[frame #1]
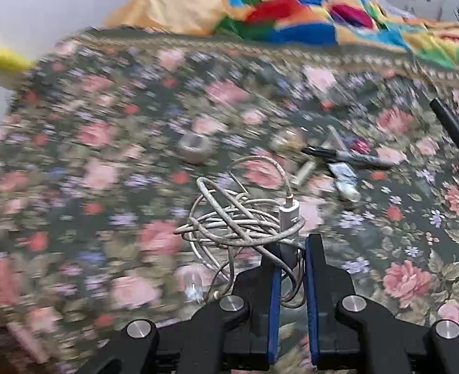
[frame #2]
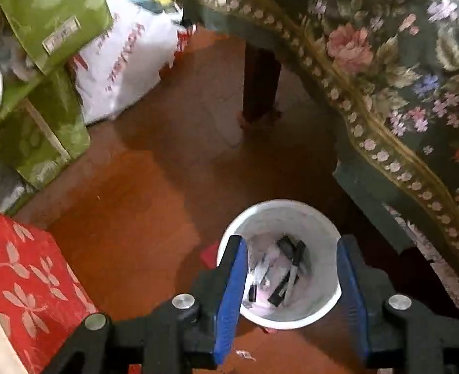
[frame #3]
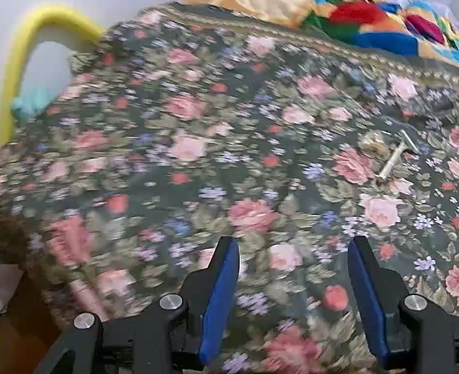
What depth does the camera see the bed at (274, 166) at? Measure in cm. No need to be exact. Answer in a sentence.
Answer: Judging by eye, the bed at (274, 166) is 39 cm from the camera.
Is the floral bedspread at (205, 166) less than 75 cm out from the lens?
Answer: Yes.
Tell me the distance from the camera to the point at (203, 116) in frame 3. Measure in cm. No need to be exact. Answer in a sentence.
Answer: Judging by eye, the point at (203, 116) in frame 3 is 45 cm from the camera.
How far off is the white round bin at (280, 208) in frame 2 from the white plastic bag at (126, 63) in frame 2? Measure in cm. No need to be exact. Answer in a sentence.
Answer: The distance separating the white plastic bag at (126, 63) in frame 2 and the white round bin at (280, 208) in frame 2 is roughly 48 cm.
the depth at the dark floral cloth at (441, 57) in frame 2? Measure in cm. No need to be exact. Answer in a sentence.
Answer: The camera sees the dark floral cloth at (441, 57) in frame 2 at a depth of 19 cm.
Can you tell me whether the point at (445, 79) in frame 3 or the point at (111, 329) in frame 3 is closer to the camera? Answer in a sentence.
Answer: Looking at the point at (445, 79) in frame 3 and the point at (111, 329) in frame 3, what sits nearer the lens is the point at (111, 329) in frame 3.
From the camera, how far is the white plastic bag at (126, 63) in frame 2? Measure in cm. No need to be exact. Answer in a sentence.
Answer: The estimated depth of the white plastic bag at (126, 63) in frame 2 from the camera is 62 cm.
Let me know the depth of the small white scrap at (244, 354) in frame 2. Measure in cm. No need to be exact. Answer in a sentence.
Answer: The z-distance from the camera to the small white scrap at (244, 354) in frame 2 is 52 cm.
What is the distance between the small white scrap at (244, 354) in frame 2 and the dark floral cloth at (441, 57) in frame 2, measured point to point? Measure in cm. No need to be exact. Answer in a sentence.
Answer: From the small white scrap at (244, 354) in frame 2 to the dark floral cloth at (441, 57) in frame 2 it is 57 cm.
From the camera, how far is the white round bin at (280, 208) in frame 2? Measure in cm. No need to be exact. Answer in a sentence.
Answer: The range from the camera to the white round bin at (280, 208) in frame 2 is 43 cm.
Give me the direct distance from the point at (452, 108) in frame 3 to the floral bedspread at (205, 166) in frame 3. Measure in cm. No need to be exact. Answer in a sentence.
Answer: Between the point at (452, 108) in frame 3 and the floral bedspread at (205, 166) in frame 3, the distance is 41 cm.
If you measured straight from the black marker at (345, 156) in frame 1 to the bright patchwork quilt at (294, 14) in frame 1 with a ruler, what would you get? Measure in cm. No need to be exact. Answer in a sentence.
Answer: The 3D distance between the black marker at (345, 156) in frame 1 and the bright patchwork quilt at (294, 14) in frame 1 comes to 39 cm.
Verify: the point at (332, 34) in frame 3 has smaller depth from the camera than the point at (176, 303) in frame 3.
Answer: No.
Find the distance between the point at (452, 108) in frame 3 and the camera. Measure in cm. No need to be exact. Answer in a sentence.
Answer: The distance between the lens and the point at (452, 108) in frame 3 is 39 cm.
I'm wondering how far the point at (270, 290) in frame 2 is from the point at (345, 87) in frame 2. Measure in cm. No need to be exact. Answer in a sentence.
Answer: Measured point to point, the point at (345, 87) in frame 2 and the point at (270, 290) in frame 2 are 40 cm apart.
